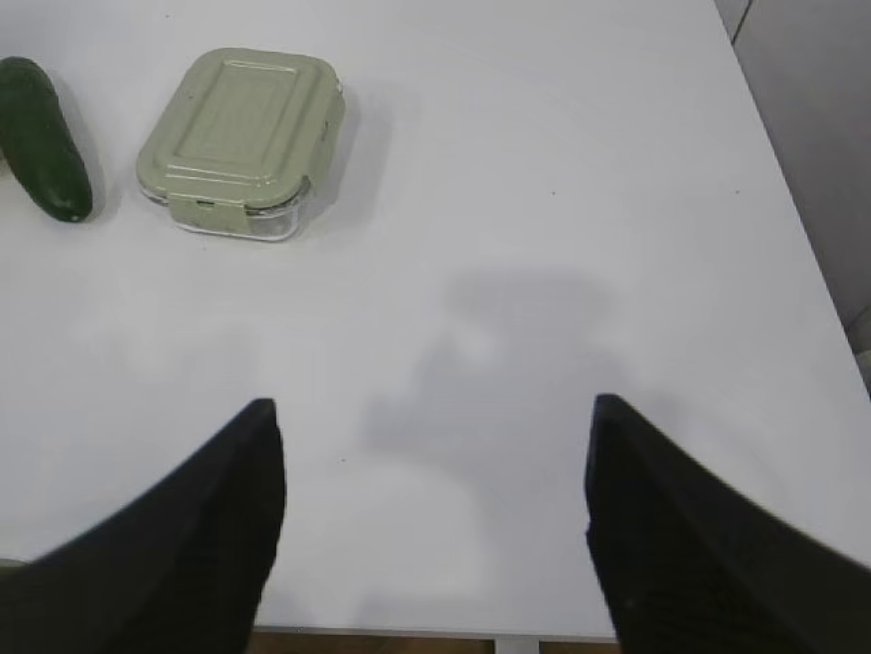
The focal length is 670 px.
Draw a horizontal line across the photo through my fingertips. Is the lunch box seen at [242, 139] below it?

no

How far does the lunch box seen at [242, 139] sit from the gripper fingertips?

13.1 in

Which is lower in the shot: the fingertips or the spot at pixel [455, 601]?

the spot at pixel [455, 601]

